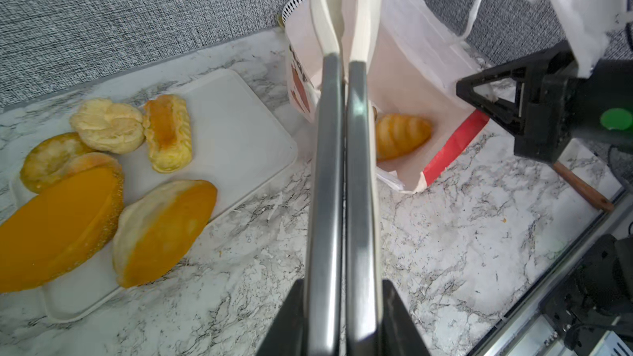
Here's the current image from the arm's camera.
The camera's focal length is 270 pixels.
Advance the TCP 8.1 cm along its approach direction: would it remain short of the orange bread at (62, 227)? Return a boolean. True
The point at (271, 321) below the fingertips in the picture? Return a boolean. True.
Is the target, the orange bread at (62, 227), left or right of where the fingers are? Left.
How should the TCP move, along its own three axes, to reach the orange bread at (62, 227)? Left by 34.0 cm, down by 15.0 cm, forward by 18.6 cm.
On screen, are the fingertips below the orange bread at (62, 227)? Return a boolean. True.
